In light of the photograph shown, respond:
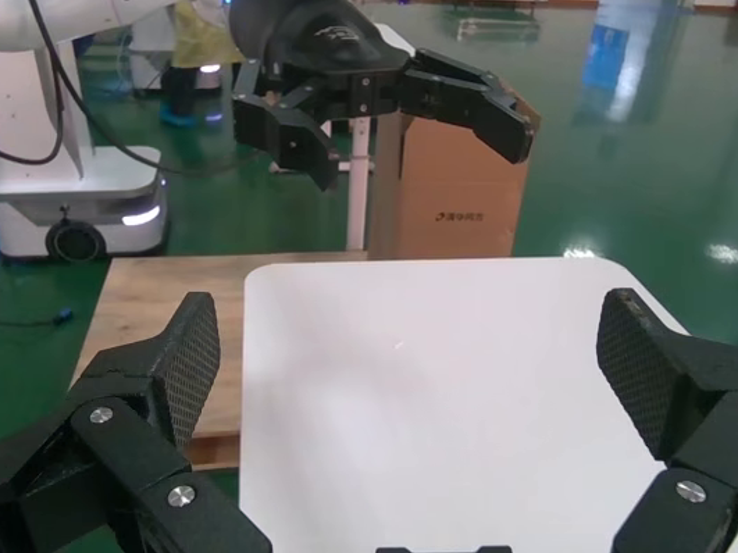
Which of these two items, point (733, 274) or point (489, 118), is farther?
point (733, 274)

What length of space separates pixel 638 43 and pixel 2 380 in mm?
5738

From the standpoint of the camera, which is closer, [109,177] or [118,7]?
[118,7]

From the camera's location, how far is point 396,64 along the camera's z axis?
34.7 centimetres

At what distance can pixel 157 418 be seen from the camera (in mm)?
114

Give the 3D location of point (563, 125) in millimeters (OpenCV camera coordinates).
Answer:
(1228, -953, 3801)

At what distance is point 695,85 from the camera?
4.500 m

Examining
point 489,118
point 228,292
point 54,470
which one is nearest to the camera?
point 54,470

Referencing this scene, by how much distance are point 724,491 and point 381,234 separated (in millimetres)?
1509

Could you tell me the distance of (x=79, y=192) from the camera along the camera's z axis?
2209 millimetres

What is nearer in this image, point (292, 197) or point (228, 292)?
point (228, 292)

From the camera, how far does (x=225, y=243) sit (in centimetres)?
251.1

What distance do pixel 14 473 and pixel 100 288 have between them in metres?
2.226

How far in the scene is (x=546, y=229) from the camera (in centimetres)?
270.3

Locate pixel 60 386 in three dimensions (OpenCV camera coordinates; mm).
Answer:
(-870, 311, 1712)

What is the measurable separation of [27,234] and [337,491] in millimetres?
2095

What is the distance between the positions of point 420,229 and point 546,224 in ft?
5.086

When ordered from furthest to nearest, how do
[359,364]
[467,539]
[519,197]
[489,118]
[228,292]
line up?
1. [228,292]
2. [519,197]
3. [359,364]
4. [467,539]
5. [489,118]

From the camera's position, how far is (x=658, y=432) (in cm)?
11.8

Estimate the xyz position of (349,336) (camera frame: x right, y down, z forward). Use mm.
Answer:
(-25, 78, 782)

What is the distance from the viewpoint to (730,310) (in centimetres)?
221.3

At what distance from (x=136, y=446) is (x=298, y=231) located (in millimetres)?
2533

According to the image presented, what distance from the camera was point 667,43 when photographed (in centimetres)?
553.9
